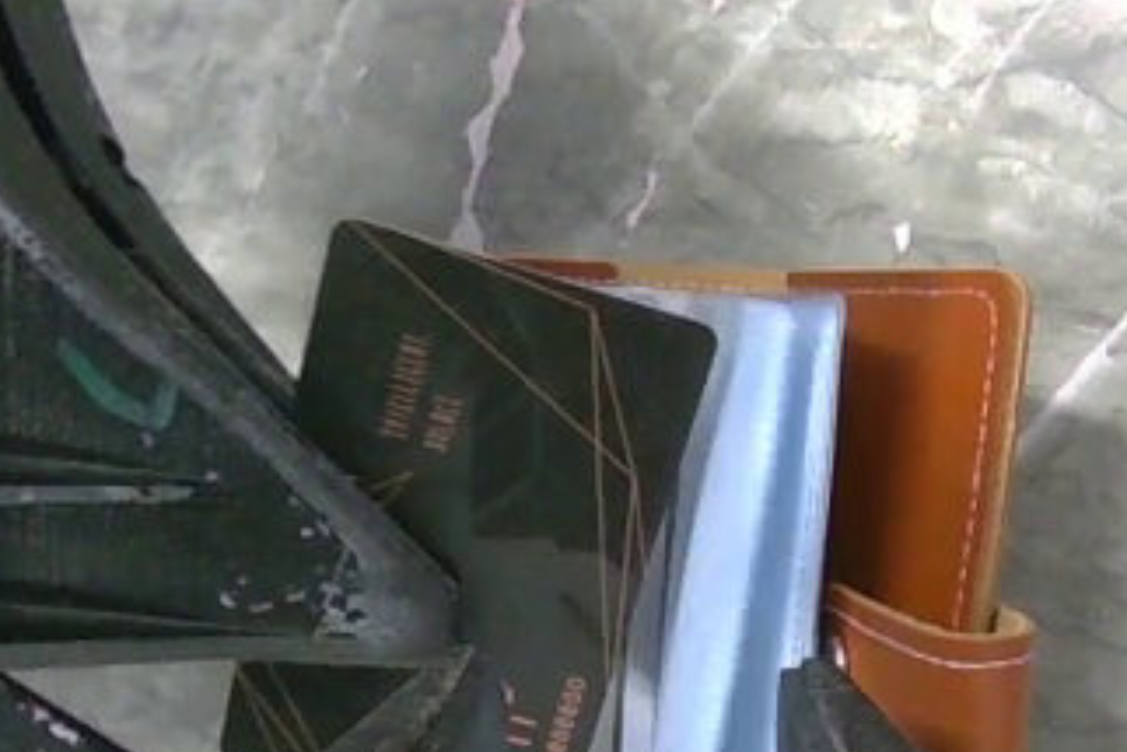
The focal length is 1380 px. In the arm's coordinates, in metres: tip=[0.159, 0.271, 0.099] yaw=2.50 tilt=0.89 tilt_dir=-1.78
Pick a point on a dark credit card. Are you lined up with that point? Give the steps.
Dark credit card: at (512, 410)
Where the gripper would land if lowered vertically: (785, 623)
Offset right in the picture ≈ -0.038 m
Offset up in the picture ≈ 0.028 m
Picture right, in the arm's axes = (cos(yaw), sin(yaw)) = (cos(2.50), sin(2.50)) = (-0.801, 0.598)
Picture up, in the arm's axes = (-sin(yaw), cos(yaw)) = (-0.598, -0.801)
Move = offset right × picture right + offset up × picture up = -0.038 × (-0.801, 0.598) + 0.028 × (-0.598, -0.801) = (0.014, -0.045) m
New position = tip + move = (0.159, 0.271) + (0.014, -0.045) = (0.173, 0.226) m
Length of the move = √(0.014² + (-0.045)²) = 0.047 m
Lined up (within 0.02 m)? 0.047 ≥ 0.02, so no
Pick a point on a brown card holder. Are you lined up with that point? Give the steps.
Brown card holder: at (918, 627)
Where the gripper would land if lowered vertically: (785, 623)
Offset right in the picture ≈ 0.020 m
Offset up in the picture ≈ 0.002 m
Picture right, in the arm's axes = (cos(yaw), sin(yaw)) = (cos(2.50), sin(2.50)) = (-0.801, 0.598)
Picture up, in the arm's axes = (-sin(yaw), cos(yaw)) = (-0.598, -0.801)
Move = offset right × picture right + offset up × picture up = 0.020 × (-0.801, 0.598) + 0.002 × (-0.598, -0.801) = (-0.017, 0.010) m
New position = tip + move = (0.159, 0.271) + (-0.017, 0.010) = (0.142, 0.281) m
Length of the move = √((-0.017)² + 0.010²) = 0.01972 m
Lined up (within 0.02 m)? 0.01972 < 0.02, so yes
